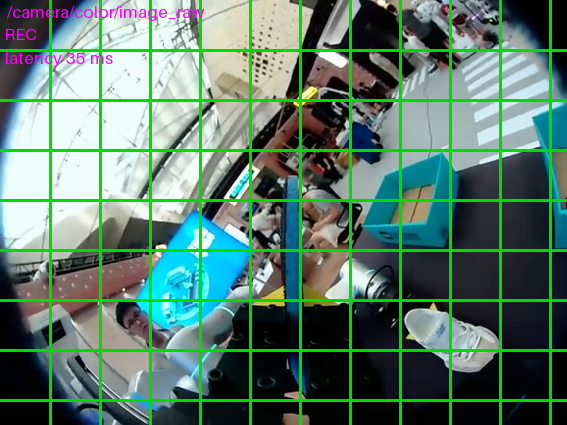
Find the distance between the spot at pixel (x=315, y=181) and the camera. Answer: ~5.30 m
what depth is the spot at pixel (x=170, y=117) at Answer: ~4.00 m
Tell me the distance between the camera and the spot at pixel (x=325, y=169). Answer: ~5.03 m
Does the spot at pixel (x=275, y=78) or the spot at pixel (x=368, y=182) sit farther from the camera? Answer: the spot at pixel (x=275, y=78)
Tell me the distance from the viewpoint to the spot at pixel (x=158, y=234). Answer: ~5.12 m
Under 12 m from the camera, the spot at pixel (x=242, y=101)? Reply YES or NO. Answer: YES
